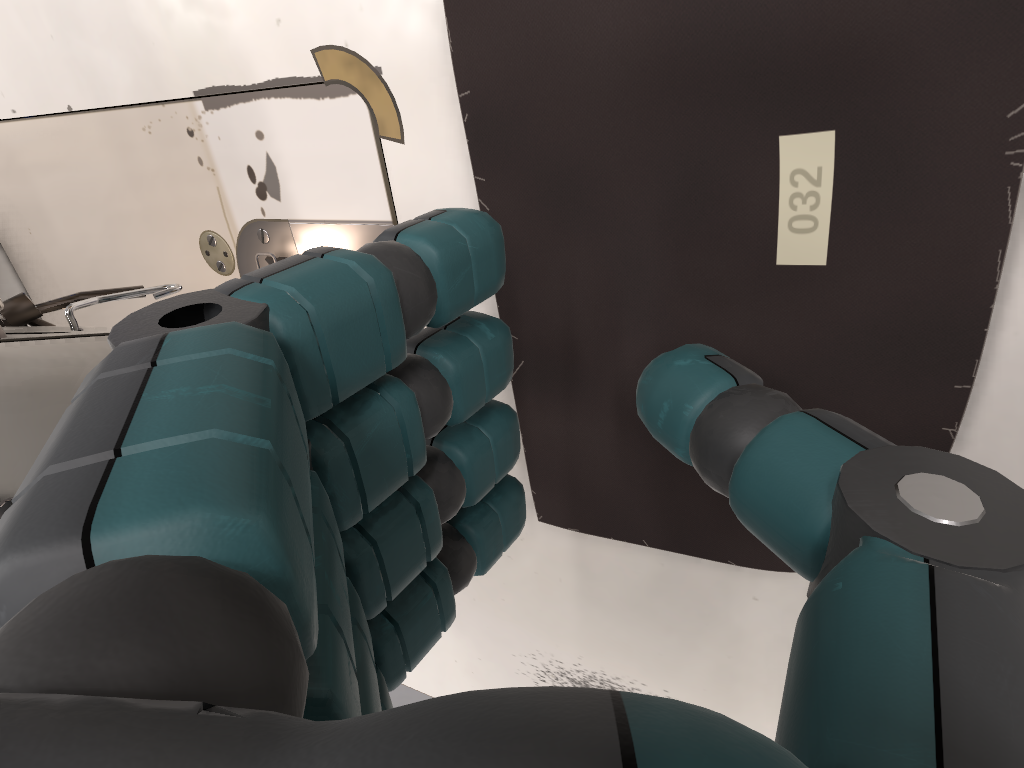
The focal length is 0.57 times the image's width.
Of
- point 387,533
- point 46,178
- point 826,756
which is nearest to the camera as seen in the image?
point 826,756

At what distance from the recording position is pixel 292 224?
0.272 meters

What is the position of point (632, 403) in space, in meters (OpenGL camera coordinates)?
(0.047, -0.008, -0.233)

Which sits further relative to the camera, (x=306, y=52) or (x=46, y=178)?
(x=46, y=178)

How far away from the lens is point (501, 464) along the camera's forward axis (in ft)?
0.567

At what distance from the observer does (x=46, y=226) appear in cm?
36.3

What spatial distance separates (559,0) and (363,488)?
0.146 m

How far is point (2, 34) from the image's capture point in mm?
295

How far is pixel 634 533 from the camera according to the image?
0.267 meters

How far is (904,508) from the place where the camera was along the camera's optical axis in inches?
4.07

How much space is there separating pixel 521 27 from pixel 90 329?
18.5cm

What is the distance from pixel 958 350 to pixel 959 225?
37 mm

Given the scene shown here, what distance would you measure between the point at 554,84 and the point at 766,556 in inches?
7.62

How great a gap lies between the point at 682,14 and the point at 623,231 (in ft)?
0.210

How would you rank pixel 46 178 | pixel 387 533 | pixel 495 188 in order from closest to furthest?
1. pixel 387 533
2. pixel 495 188
3. pixel 46 178

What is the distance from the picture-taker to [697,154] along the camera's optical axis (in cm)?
17.8

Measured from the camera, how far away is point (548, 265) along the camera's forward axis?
8.65 inches

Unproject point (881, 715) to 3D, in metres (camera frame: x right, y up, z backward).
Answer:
(0.046, -0.041, -0.074)

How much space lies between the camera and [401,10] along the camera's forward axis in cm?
20.2

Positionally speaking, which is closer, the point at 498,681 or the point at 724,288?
the point at 724,288

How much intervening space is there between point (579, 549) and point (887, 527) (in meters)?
0.206

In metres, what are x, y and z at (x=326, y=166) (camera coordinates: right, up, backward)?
(-0.077, 0.090, -0.248)

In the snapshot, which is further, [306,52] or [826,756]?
[306,52]
